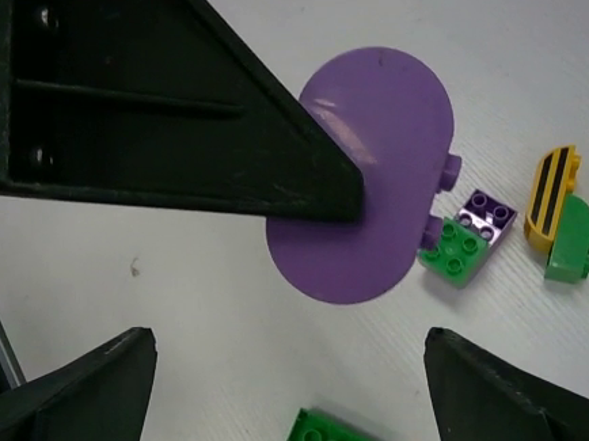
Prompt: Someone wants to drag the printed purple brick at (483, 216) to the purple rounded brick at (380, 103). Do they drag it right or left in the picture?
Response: left

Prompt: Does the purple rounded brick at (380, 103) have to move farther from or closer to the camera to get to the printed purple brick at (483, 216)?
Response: farther

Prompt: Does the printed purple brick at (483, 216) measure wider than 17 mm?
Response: yep

